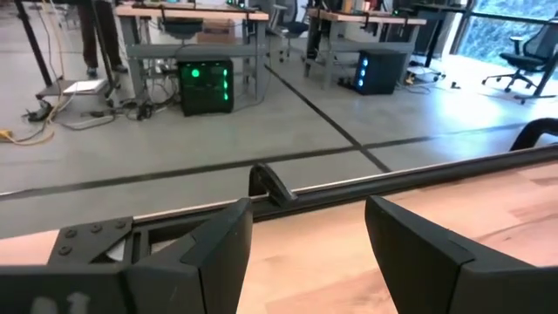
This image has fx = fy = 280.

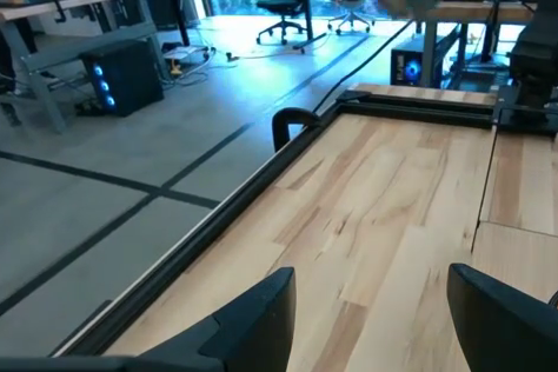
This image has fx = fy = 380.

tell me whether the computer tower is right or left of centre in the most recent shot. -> Left.
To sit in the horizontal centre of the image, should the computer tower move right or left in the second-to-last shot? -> Left.
